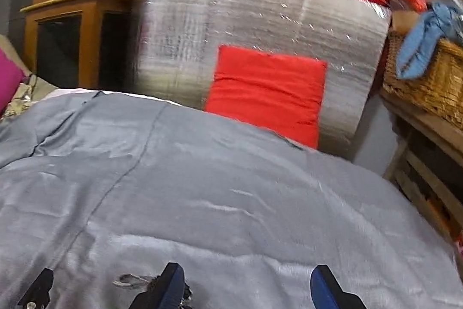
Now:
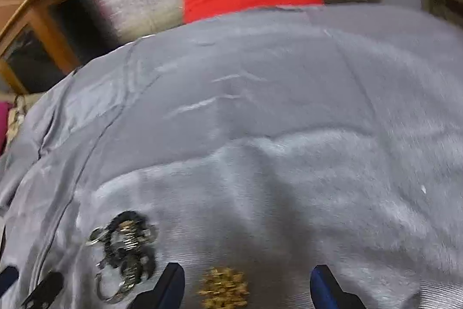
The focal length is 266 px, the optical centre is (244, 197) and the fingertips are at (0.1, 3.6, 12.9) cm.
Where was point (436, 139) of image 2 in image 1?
[372, 288]
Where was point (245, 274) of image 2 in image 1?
out of view
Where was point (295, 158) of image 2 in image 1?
[293, 279]
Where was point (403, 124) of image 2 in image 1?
[356, 275]
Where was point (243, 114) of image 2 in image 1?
[258, 233]
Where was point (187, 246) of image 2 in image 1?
out of view
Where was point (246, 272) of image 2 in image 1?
out of view
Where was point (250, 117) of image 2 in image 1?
[263, 238]
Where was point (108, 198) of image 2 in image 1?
[132, 250]
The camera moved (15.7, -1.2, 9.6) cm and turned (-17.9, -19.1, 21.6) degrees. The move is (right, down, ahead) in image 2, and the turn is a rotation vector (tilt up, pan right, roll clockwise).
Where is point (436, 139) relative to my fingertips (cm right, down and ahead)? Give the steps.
Match in image 1: (372, 288)
Lens distortion: significant, but it mostly cancels in the depth
Corrected for the turn = (372, 288) rotated by (17.9, 19.1, -21.6) degrees = (516, 131)
Shift in x = 516 - 436 = 80 px
Pixels from centre = 516 - 244 = 272 px
Depth = (focal length * move right - pixels from centre * move ahead) / shift = (266 * 15.7 - 272 * 9.6) / 80 = (4176.2 - 2611.2) / 80 = 1565 / 80 = 19.6 cm
Right of the camera ≈ 18.1 cm
Down from the camera ≈ -5.4 cm
From the fingertips = (right, down, depth) - fingertips = (18.1, -5.4, 19.6) - (0.1, 3.6, 12.9) = (18.0, -9.0, 6.7) cm
Would closing now pinch that exact spot? no
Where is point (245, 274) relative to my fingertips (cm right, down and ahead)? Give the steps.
Match in image 1: out of view, so can't triangulate
Estimated depth ≈ 18.3 cm
Right of the camera ≈ 0.1 cm
Down from the camera ≈ 5.5 cm
From the fingertips = (right, down, depth) - fingertips = (0.1, 5.5, 18.3) - (0.1, 3.6, 12.9) = (0.0, 1.9, 5.4) cm
Would closing now pinch that exact spot? no
